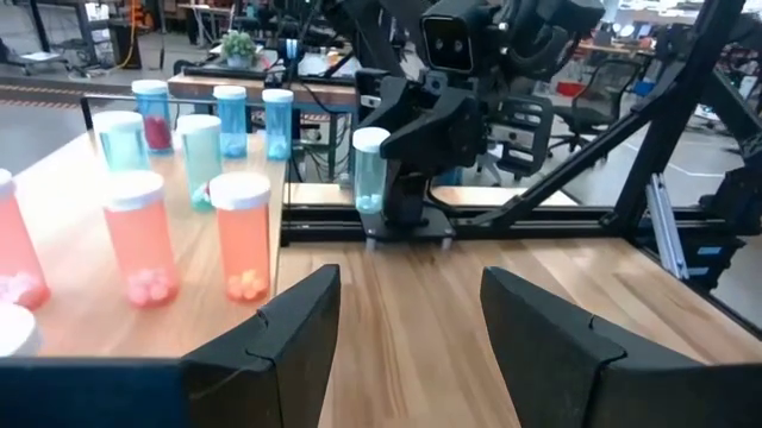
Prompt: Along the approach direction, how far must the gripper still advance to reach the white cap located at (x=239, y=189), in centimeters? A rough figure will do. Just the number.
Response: 7

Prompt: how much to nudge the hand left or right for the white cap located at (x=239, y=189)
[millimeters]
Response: 73 left

